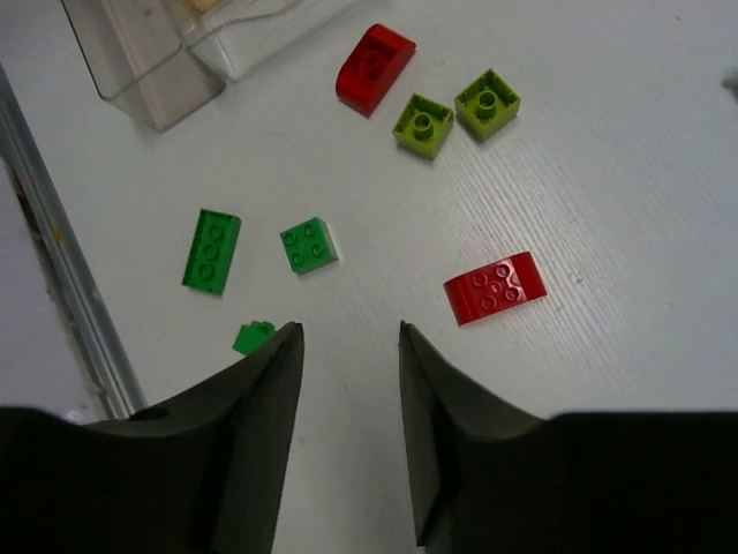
the binned red lego seen at (505,283) real width:
3.0 centimeters
the binned red lego seen at (505,283) measured length:
6.0 centimeters
the binned red lego seen at (505,283) depth from viewpoint:
29.5 centimeters
